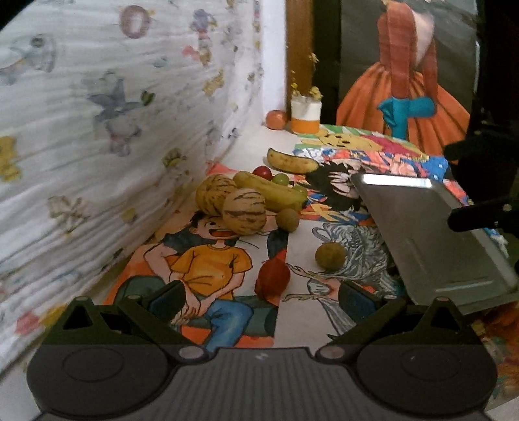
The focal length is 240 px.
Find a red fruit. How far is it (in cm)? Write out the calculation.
Position in the image: (272, 281)
Edges: (264, 299), (280, 260)
Apparent size = √((280 − 264)² + (299 − 260)²) = 42 px
Physical size ≈ 3.7 cm
Depth = focal length × physical size / apparent size = 240 × 3.7 / 42 = 21.1 cm
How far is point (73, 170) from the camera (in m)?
0.125
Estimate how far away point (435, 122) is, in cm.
72.1
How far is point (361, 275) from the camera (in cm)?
22.0
